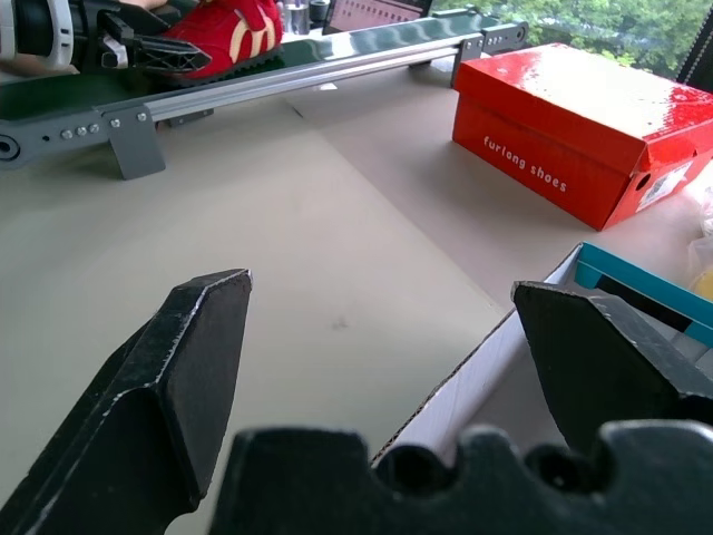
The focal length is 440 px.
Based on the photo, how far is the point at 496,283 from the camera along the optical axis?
0.328 meters

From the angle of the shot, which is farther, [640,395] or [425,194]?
[425,194]

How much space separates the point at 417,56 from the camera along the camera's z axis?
51.4 cm

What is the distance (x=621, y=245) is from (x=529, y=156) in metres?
0.113

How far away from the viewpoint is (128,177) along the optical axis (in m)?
0.404

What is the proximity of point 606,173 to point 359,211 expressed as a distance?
8.04 inches

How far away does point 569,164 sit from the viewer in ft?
1.235

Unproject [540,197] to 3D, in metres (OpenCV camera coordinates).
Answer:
(0.177, -0.063, 0.414)

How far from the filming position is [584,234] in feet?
1.226

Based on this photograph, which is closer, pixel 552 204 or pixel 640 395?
pixel 640 395

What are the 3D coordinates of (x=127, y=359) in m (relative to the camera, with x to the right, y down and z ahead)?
(-0.032, 0.014, 0.063)

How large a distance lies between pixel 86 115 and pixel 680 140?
0.462m

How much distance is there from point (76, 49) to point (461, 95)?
352 mm

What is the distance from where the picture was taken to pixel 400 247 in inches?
14.11

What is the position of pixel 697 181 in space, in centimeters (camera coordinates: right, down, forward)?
(33.3, -8.1, 42.3)

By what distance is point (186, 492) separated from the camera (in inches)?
2.67

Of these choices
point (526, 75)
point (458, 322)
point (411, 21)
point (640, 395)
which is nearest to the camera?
point (640, 395)

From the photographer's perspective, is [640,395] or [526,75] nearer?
[640,395]

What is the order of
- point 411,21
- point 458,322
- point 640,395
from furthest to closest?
point 411,21
point 458,322
point 640,395

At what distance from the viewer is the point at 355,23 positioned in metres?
0.807

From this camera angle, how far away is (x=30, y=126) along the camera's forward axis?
323 millimetres

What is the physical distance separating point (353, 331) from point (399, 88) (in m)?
0.446

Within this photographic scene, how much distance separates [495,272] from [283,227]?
17.6 cm
